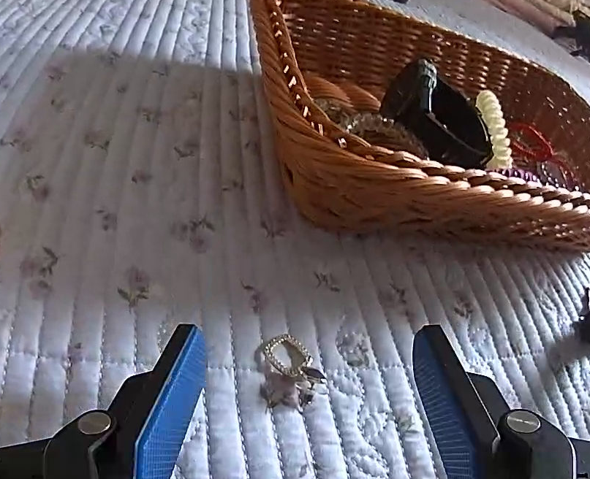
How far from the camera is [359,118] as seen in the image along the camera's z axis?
0.693ft

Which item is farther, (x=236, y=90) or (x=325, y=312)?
(x=236, y=90)

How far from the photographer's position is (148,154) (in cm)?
19.9

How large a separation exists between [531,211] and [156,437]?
6.36 inches

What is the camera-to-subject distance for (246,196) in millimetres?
204

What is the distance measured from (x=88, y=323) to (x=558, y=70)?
0.921 meters

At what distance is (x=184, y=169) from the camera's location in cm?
20.0

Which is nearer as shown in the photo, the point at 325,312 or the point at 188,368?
the point at 188,368

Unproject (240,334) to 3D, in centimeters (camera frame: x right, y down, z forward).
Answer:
(-1.9, 3.4, 15.6)

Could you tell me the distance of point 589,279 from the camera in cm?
25.4

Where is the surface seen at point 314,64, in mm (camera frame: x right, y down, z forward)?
(13, -116, 285)

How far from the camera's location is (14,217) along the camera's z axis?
0.152 metres

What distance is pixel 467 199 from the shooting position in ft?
0.530

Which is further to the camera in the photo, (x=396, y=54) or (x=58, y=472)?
(x=396, y=54)

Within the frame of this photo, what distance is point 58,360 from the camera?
0.126m

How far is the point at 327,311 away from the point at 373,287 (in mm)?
28

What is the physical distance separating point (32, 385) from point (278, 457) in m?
0.080

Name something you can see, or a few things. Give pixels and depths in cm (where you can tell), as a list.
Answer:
- small ring-like jewel [287,363]
- brown wicker basket [477,198]: 16.0 cm
- black clip [441,115]
